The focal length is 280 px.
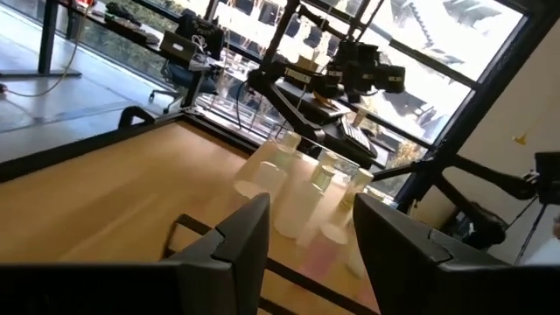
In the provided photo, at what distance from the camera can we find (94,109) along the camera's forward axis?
8.151ft

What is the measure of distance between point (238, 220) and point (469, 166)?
809 millimetres

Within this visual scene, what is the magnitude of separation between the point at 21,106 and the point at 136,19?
42.47 inches

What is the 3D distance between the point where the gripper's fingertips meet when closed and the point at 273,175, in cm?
20.1

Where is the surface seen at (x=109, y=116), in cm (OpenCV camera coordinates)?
(-153.8, -38.7, 249.8)

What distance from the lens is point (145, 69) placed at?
139.75 inches

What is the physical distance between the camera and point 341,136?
4.400ft

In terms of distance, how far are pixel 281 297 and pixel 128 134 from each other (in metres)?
0.547

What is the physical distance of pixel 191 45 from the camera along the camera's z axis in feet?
6.469

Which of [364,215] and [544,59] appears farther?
[544,59]

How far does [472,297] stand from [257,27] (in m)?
3.340

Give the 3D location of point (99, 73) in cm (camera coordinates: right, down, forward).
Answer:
(-210.8, -100.3, 322.1)

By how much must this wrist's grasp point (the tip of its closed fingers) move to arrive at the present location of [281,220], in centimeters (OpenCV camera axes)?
(-1.2, 5.3, 22.8)

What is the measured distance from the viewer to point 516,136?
85.50 inches

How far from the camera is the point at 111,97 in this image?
285.0 centimetres

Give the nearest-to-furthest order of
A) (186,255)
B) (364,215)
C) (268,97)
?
1. (186,255)
2. (364,215)
3. (268,97)

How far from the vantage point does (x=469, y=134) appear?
2.370 feet

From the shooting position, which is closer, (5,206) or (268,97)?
(5,206)

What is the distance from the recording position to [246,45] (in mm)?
3101

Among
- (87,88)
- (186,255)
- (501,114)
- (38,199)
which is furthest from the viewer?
(87,88)

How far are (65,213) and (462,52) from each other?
270.1 centimetres

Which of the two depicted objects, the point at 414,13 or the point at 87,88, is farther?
the point at 87,88

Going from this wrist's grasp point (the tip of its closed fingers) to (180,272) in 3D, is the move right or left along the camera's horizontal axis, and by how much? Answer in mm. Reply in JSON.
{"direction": "left", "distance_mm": 23}

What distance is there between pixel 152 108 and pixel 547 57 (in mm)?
3453

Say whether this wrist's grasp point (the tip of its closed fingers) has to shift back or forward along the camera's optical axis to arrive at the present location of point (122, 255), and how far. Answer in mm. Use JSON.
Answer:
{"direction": "forward", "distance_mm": 262}

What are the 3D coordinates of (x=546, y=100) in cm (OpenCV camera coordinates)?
(194.7, -44.4, 206.9)

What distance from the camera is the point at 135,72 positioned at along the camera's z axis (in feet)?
11.726
